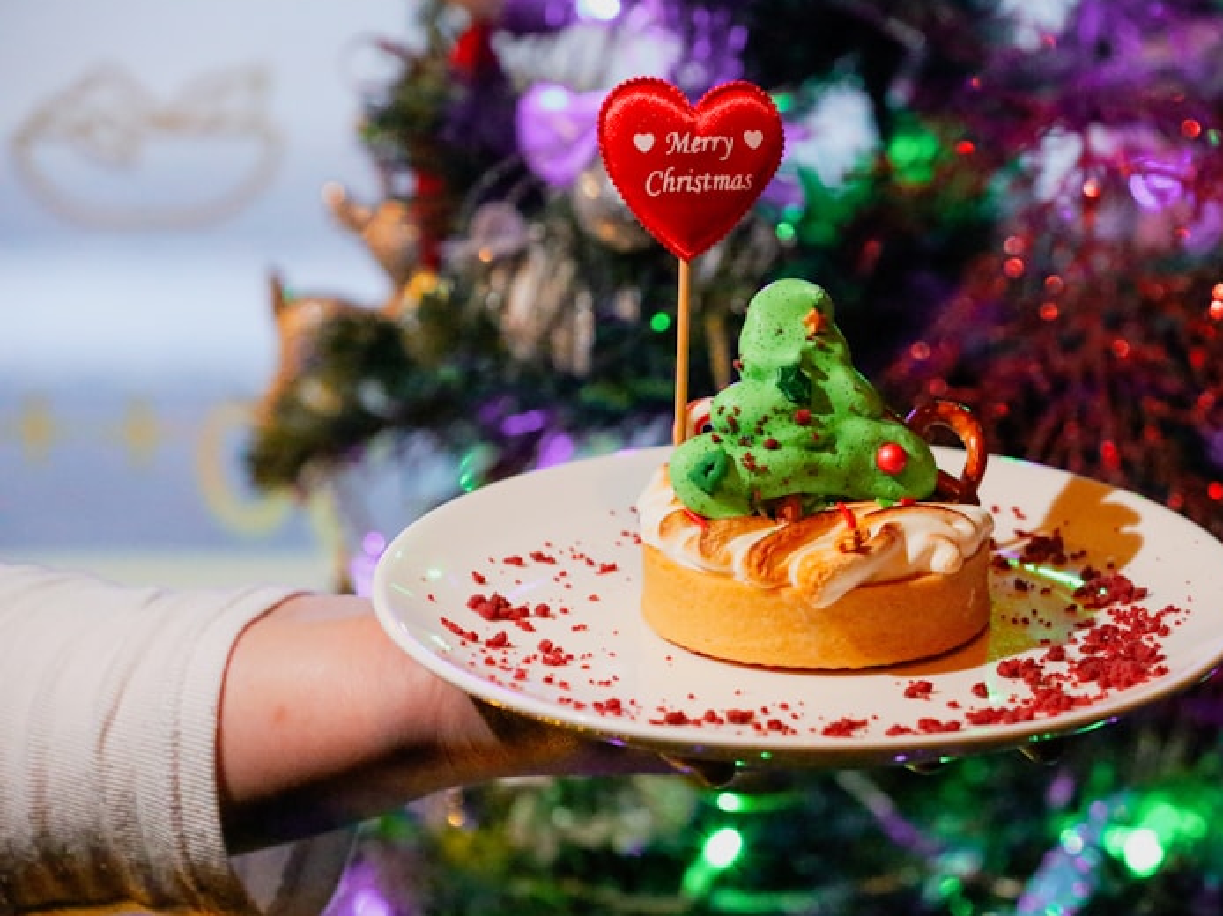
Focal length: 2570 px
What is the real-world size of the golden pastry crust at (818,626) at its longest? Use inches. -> My estimate is 3.2in.
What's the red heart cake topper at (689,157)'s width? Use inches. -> About 1.7in.
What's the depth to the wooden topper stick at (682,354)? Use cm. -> Maybe 61.6cm.
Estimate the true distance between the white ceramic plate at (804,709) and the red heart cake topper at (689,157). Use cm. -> Close to 13.9cm.
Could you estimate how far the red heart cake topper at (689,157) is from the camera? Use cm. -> About 62.1cm from the camera.
